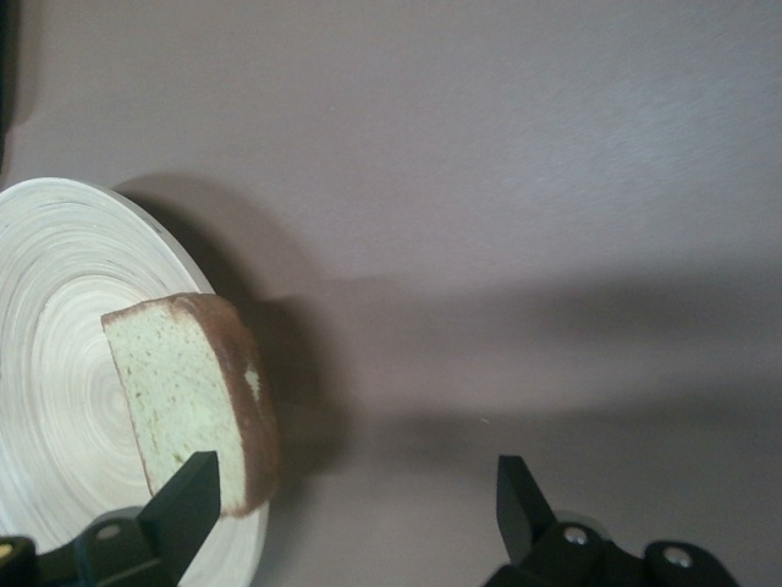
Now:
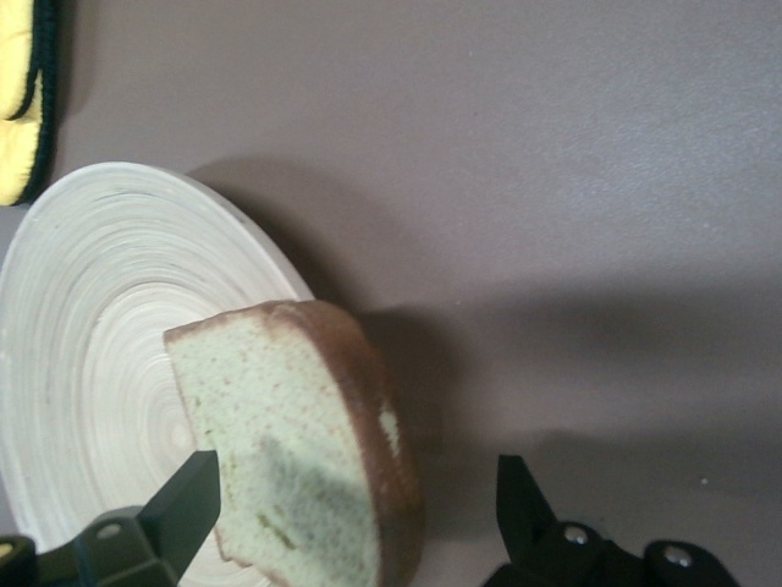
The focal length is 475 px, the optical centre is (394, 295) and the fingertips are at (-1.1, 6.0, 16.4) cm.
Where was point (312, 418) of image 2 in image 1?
[202, 377]
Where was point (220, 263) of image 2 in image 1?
[145, 261]
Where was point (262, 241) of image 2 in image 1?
[173, 247]
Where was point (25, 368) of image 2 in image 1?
out of view
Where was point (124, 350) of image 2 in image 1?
[68, 331]
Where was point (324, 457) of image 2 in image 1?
[210, 404]
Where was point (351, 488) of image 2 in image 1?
[226, 423]
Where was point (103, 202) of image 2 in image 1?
[47, 208]
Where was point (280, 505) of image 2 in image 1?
[187, 443]
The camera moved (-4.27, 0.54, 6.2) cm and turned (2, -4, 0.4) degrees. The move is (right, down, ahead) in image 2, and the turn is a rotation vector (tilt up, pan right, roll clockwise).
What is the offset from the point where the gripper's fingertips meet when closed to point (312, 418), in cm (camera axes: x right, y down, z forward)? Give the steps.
Match in image 1: (202, 377)
Lens distortion: small
With the camera's turn undone = (202, 377) rotated by (-2, 4, -0.4) degrees = (239, 393)
Disparity in x = 239 − 312 = -73 px
Pixels from centre = 239 − 394 = -155 px
Depth = (focal length × move right − pixels from centre × move ahead) ÷ disparity = (475 × (-4.27) − (-155) × 6.2) ÷ (-73) = (-2028.25 − (-961)) ÷ (-73) = -1067.25 ÷ (-73) = 14.6 cm
Right of the camera = (x − centre x) × depth ÷ focal length = (312 − 394) × 14.6 ÷ 475 = -2.5 cm
Down from the camera = (y − centre y) × depth ÷ focal length = (418 − 295) × 14.6 ÷ 475 = 3.8 cm
Offset = (right, down, depth) − fingertips = (-2.5, 3.8, 14.6) − (-1.1, 6.0, 16.4) = (-1.4, -2.2, -1.8) cm
Between the fingers? no
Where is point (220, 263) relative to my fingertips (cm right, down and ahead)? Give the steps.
Match in image 1: (145, 261)
Lens distortion: small
With the camera's turn undone = (145, 261) rotated by (-2, 4, -0.4) degrees = (186, 280)
Disparity in x = 186 − 220 = -34 px
Pixels from centre = 186 − 394 = -208 px
Depth = (focal length × move right − pixels from centre × move ahead) ÷ disparity = (475 × (-4.27) − (-208) × 6.2) ÷ (-34) = (-2028.25 − (-1289.6)) ÷ (-34) = -738.65 ÷ (-34) = 21.7 cm
Right of the camera = (x − centre x) × depth ÷ focal length = (220 − 394) × 21.7 ÷ 475 = -7.9 cm
Down from the camera = (y − centre y) × depth ÷ focal length = (263 − 295) × 21.7 ÷ 475 = -1.5 cm
Offset = (right, down, depth) − fingertips = (-7.9, -1.5, 21.7) − (-1.1, 6.0, 16.4) = (-6.8, -7.5, 5.3) cm
Between the fingers? no
